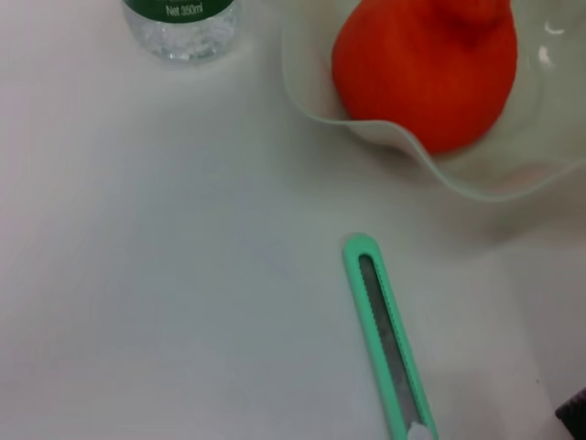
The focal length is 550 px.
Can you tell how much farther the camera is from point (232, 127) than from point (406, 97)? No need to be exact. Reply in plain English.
Just about 38 millimeters.
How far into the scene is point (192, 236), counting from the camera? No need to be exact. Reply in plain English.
Close to 242 millimeters.
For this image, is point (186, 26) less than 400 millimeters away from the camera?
yes
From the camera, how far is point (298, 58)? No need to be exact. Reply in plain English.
Close to 241 millimeters.
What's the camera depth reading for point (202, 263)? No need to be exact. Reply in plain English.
Its depth is about 236 millimeters.
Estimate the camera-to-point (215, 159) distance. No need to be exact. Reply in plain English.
Depth: 263 millimeters.
